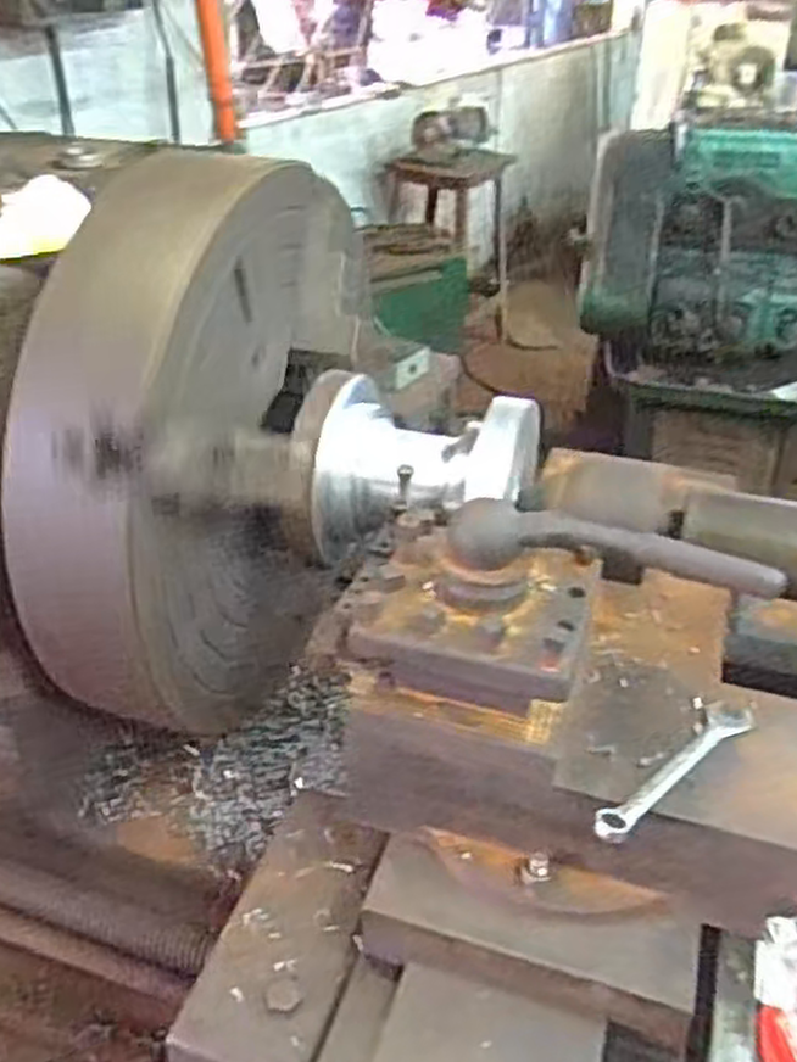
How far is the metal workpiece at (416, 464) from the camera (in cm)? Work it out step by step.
Edges: (292, 435), (541, 435)
Actual size parallel to the image plane ~ 20.5 cm
Apparent size = 541 - 292 = 249 px
Focal length ~ 980 px
Depth = focal length * actual size / apparent size = 980 * 20.5 / 249 = 80.7 cm
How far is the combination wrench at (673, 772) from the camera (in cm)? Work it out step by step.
Edges: (595, 835), (744, 705)
Actual size parallel to the image plane ~ 12.6 cm
Apparent size = sqrt((744 - 595)**2 + (835 - 705)**2) = 198 px
Depth = focal length * actual size / apparent size = 980 * 12.6 / 198 = 62.4 cm
